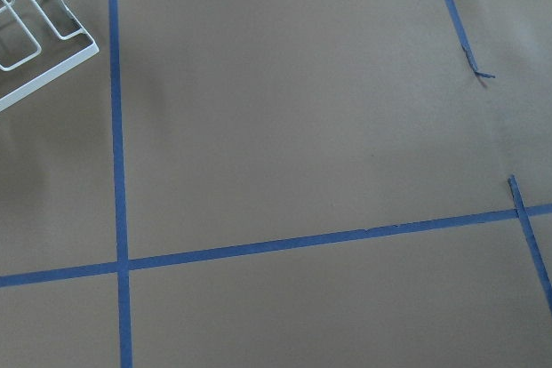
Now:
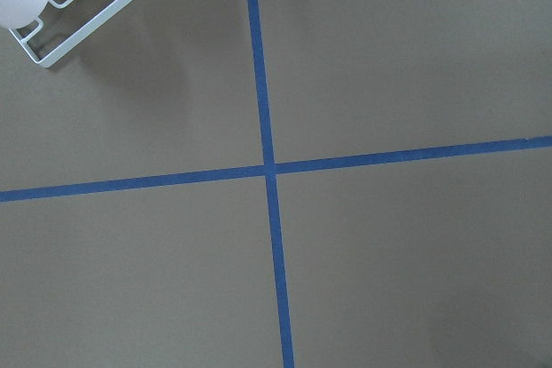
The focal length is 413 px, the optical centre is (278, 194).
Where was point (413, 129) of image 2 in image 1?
[264, 223]
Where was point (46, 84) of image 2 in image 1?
out of view
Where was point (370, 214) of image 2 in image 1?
[224, 307]
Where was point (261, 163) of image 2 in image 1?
[114, 259]
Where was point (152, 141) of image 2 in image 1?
[1, 241]
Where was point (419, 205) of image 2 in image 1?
[271, 296]
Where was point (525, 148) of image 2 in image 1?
[365, 238]
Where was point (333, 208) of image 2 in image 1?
[187, 303]
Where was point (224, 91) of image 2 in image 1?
[82, 191]
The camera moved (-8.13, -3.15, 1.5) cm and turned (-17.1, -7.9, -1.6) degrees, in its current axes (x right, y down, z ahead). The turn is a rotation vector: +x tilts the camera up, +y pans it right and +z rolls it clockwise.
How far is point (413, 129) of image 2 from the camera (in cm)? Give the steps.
In image 1: (264, 223)
Lens distortion: small
With the camera's turn undone = (264, 223) rotated by (17.1, 7.9, 1.6) degrees = (323, 98)
Disparity in x = 323 - 413 = -90 px
Pixels from centre = 323 - 278 = 45 px
Depth = (focal length * move right - pixels from centre * move ahead) / disparity = (413 * (-8.13) - 45 * 1.5) / (-90) = (-3357.69 - 67.5) / (-90) = -3425.19 / (-90) = 38.1 cm
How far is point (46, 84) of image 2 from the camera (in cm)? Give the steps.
In image 1: out of view, so can't triangulate
Estimated depth: about 39.6 cm
